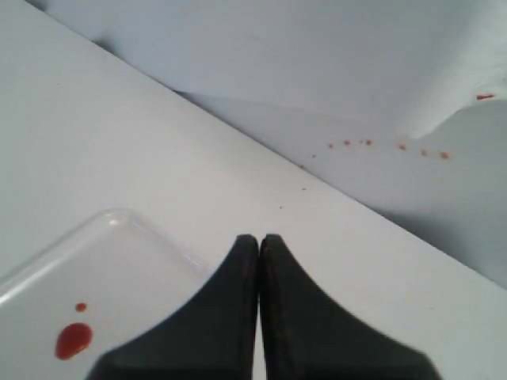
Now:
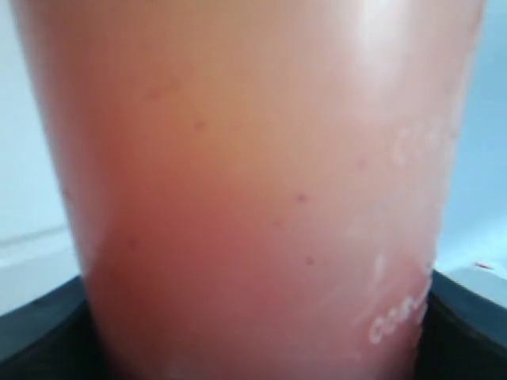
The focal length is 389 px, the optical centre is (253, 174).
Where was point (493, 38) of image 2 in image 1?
out of view
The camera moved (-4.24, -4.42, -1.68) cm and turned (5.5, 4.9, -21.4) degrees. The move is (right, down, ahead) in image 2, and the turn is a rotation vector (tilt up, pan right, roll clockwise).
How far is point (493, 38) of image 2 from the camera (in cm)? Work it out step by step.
Match in image 1: out of view, so can't triangulate
Depth by eye ≈ 33.4 cm
